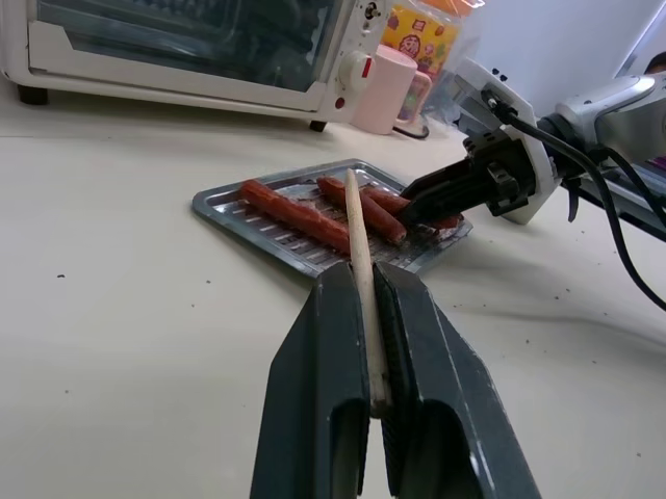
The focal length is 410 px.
> Camera distance of the wooden skewer at (356, 232), in cm?
12.2 centimetres
> Please compute the straight-line distance between the wooden skewer at (356, 232) and the point at (374, 228). (in cm)
19.7 centimetres
> Find the distance between the point at (475, 98) and the point at (211, 103). (in cm)
22.6 centimetres
> What distance is there between the point at (310, 90) and the point at (517, 119), in cm?
22.7 centimetres
> Which sits in front relative to the camera, the point at (475, 98) or the point at (310, 90)?
the point at (475, 98)
